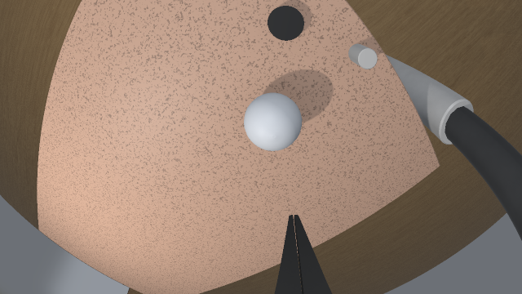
[request] What's the sideways correction so the jaws line up with the cylinder (inches)? Just the number. Use signs: + is right.
[reply] 3.7
[request] Ignoring left-right and up-down, how far ahead of the fingers along the approach axis is the surface at (224, 185) (inches)? Just the number.
[reply] 7.3
[request] Which side of the fingers is the surface at (224, 185) on, and how far over (inches)? Just the number. Use signs: + is right.
[reply] -3.3
[request] Do you know how far the fingertips are from the cap (inches)? Just the number.
[reply] 8.1
[request] What's the forward offset of the cylinder from the fingertips along the tool axis (inches)? Just the number.
[reply] 6.0
[request] Quick one: fingertip distance to the ball (inches)? Just the number.
[reply] 4.7
